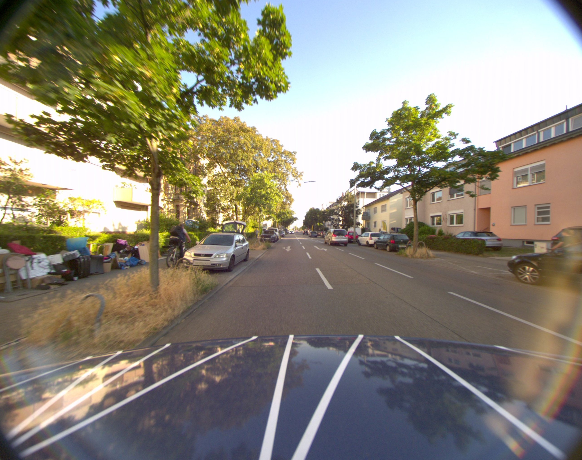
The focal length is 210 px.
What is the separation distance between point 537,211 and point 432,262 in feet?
54.6

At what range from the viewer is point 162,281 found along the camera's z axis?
203 inches

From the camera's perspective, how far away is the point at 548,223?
14.7 metres

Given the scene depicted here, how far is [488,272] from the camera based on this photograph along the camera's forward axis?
326 inches

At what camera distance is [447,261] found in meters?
10.9

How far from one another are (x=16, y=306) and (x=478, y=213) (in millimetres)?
29532

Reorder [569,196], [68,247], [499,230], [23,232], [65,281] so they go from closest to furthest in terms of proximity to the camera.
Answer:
[65,281], [68,247], [23,232], [569,196], [499,230]

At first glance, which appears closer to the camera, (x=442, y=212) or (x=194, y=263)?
(x=194, y=263)

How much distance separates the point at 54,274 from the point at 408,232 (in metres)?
30.7

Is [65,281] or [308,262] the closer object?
[65,281]

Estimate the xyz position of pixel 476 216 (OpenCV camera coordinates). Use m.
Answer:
(18.67, -1.34, 20.57)

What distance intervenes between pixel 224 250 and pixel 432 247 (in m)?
16.3

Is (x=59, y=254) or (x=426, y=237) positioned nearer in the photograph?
(x=59, y=254)

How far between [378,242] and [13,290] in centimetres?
1833

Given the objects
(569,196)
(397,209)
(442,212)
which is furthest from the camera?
(397,209)

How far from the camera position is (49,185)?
36.1ft

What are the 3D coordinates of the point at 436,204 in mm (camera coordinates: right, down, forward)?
(18808, -3307, 26471)

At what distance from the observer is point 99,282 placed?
20.5ft

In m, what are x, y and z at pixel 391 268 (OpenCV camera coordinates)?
(4.28, 1.65, 8.74)

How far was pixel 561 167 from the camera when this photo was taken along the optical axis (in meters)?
14.0

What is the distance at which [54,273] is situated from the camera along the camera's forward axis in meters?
5.42

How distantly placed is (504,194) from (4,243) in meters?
28.8

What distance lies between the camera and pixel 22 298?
188 inches
